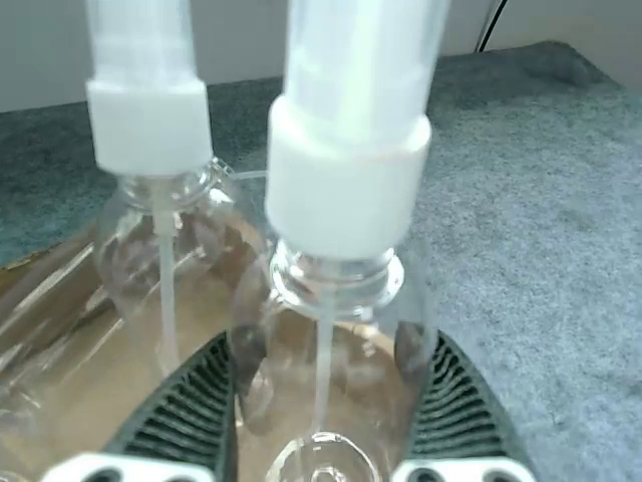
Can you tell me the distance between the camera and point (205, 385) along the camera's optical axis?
0.093 meters

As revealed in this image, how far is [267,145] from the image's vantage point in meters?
0.292

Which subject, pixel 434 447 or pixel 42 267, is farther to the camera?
pixel 42 267

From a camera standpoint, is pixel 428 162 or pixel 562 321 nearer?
pixel 562 321

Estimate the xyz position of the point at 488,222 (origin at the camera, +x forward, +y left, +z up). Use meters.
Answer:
(0.248, -0.085, 0.010)

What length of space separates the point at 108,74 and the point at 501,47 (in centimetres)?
41.6

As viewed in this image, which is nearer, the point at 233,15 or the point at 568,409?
the point at 568,409

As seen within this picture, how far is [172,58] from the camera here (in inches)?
3.34

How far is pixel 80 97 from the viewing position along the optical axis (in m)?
0.317

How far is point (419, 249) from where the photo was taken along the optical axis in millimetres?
231

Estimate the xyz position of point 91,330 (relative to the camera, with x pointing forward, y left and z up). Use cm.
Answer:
(18.4, 9.7, -3.6)

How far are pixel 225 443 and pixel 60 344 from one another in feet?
0.425

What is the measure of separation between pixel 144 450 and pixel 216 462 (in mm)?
13

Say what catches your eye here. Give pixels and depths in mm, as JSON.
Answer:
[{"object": "capped bottle", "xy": [337, 312], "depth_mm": 87}]

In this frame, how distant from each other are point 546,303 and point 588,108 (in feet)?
0.694

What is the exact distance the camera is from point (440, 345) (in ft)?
0.353

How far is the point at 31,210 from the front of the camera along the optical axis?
23.8 cm

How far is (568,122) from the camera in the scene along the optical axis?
1.082 ft
